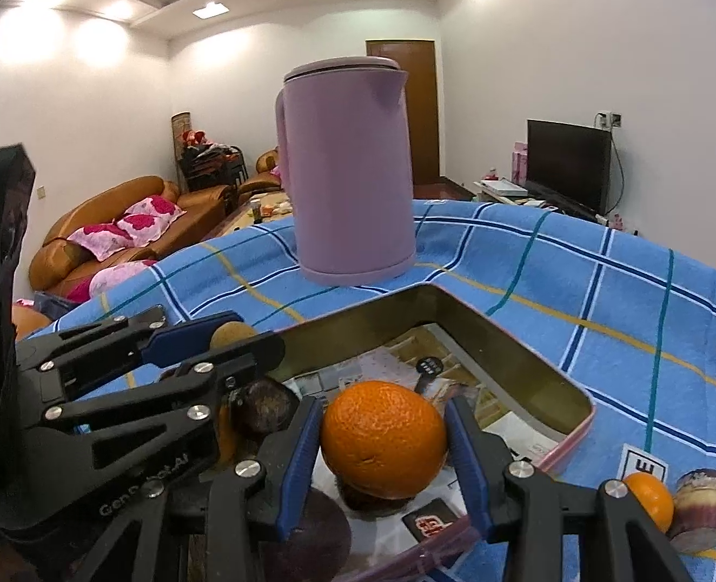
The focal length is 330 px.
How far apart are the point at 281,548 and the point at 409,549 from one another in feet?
0.148

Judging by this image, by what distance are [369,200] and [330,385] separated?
17.8 cm

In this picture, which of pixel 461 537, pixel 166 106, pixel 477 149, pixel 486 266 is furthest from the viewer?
pixel 166 106

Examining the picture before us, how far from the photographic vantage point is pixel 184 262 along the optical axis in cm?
36.9

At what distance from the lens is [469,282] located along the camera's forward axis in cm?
32.0

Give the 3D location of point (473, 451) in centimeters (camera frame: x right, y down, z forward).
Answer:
(3.2, 4.4, 7.9)

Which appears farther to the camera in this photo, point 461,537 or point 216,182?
point 216,182

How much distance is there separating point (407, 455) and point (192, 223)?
273.9cm

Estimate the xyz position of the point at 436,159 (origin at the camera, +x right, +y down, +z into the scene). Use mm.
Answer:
(1018, -1767, 4109)

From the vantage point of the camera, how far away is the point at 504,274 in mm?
311

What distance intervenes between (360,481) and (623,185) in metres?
1.823

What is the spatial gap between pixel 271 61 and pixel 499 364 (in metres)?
4.535

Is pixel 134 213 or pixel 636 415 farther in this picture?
pixel 134 213

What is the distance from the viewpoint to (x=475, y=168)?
10.143 feet

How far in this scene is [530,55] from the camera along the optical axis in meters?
1.700

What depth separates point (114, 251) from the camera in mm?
1698

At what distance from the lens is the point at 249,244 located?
408 mm

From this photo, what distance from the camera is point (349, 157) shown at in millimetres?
287

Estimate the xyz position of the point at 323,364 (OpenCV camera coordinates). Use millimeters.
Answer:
(-24, 50, 223)

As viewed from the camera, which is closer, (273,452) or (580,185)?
(273,452)

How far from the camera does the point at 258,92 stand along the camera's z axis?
3557mm

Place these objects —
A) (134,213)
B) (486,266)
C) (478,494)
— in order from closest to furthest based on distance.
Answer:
(478,494) → (486,266) → (134,213)

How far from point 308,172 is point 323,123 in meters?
0.052
